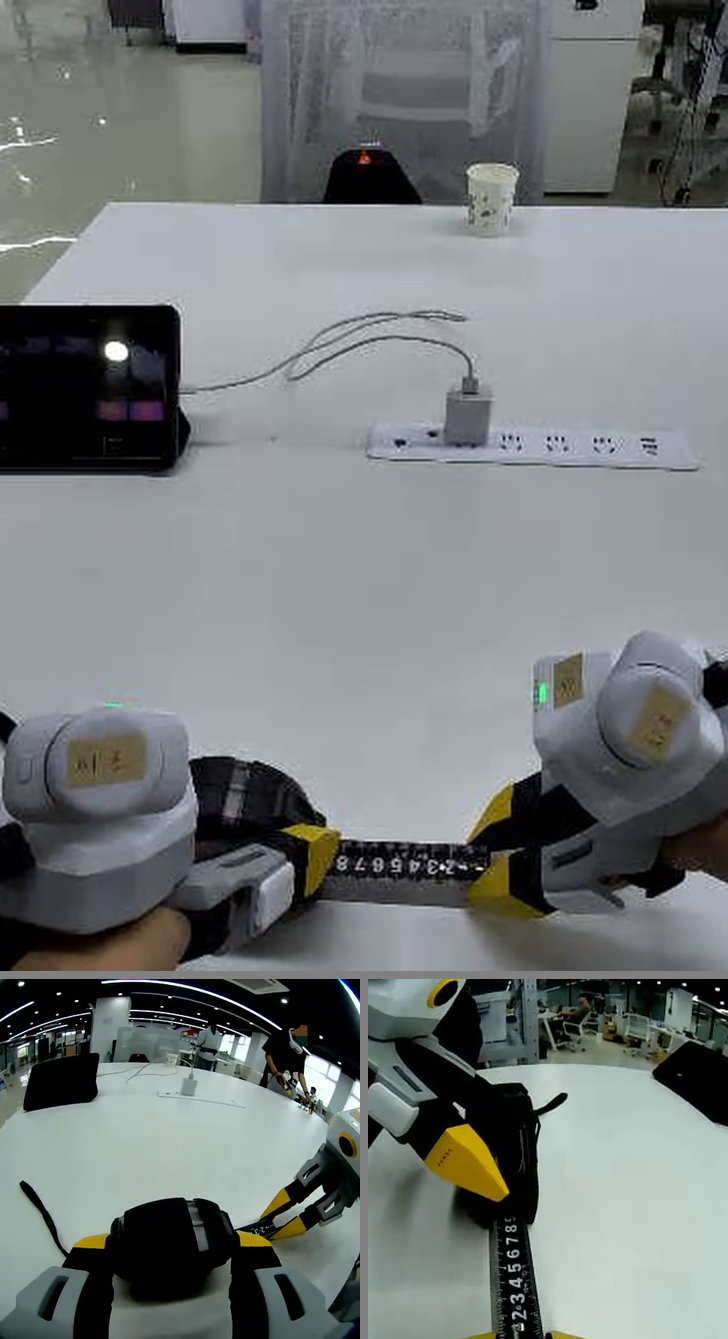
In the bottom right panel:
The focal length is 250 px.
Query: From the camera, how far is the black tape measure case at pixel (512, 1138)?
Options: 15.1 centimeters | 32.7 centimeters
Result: 15.1 centimeters
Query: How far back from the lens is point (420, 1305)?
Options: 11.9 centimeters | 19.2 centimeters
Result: 11.9 centimeters
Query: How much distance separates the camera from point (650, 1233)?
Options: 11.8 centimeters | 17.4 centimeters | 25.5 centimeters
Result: 17.4 centimeters
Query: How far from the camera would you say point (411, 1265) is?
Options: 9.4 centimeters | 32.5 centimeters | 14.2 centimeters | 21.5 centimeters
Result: 14.2 centimeters
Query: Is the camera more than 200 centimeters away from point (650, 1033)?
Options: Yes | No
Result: Yes
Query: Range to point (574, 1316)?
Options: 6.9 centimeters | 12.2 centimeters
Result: 12.2 centimeters
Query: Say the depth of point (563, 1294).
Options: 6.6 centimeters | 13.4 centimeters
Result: 13.4 centimeters
